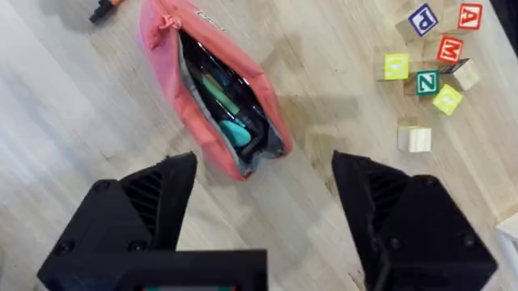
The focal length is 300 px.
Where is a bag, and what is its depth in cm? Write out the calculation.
Pixel: (166, 65)
Endpoints: (173, 106), (247, 55)
Apparent size = sqrt((247 - 173)**2 + (106 - 55)**2) = 90 px
Actual size ~ 9.1 cm
Distance from the camera = focal length * actual size / apparent size = 300 * 9.1 / 90 = 30.3 cm
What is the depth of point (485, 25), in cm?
39.4
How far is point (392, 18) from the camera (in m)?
0.383
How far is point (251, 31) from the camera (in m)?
0.370
